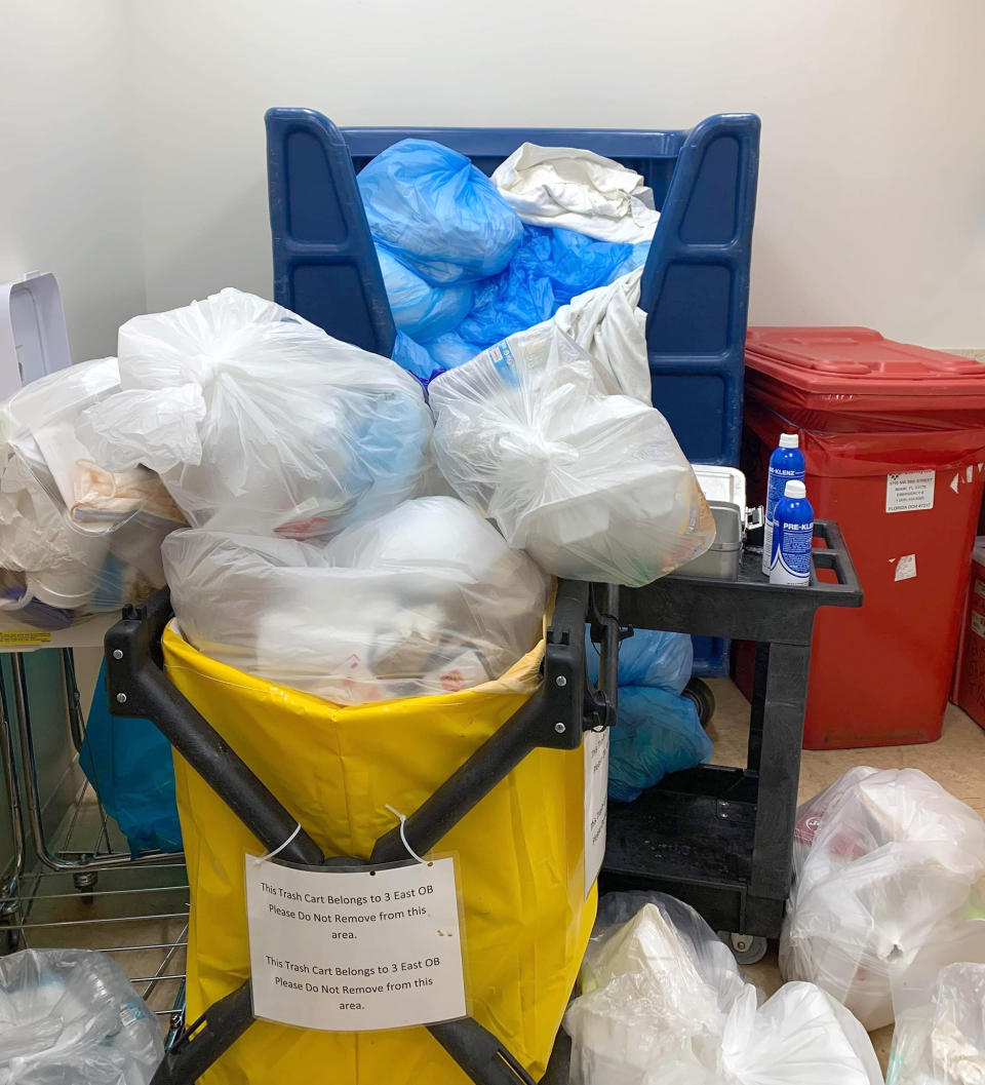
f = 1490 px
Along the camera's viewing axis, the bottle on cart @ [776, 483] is 8.4ft out.
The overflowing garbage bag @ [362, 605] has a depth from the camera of 7.1ft.
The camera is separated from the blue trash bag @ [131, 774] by 9.3ft.
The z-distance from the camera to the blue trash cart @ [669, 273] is 10.8ft.
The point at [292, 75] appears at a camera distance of 12.5ft.
